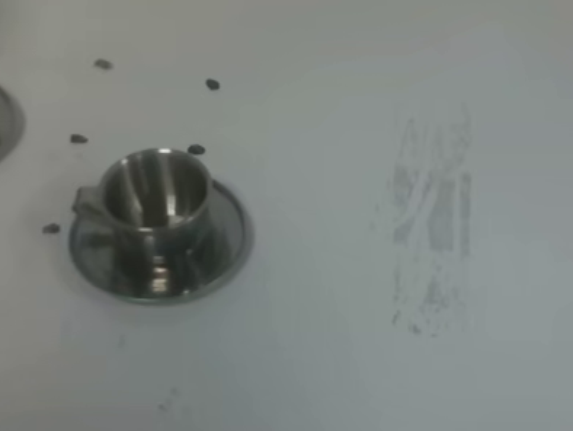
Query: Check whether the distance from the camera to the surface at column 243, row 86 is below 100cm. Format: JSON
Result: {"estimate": true}
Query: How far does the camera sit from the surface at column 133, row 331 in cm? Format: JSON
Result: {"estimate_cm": 44.7}
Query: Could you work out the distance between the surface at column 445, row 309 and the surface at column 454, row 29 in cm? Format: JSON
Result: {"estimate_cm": 24.8}
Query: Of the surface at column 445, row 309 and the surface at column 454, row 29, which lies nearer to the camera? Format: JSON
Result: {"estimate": "surface at column 445, row 309"}
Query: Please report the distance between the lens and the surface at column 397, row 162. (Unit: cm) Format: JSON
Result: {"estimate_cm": 53.1}
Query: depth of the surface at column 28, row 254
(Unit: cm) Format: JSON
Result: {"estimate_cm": 48.4}
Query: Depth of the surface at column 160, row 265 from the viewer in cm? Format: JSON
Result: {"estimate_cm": 45.6}
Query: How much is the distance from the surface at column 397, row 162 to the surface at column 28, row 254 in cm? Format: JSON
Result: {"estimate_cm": 21.7}
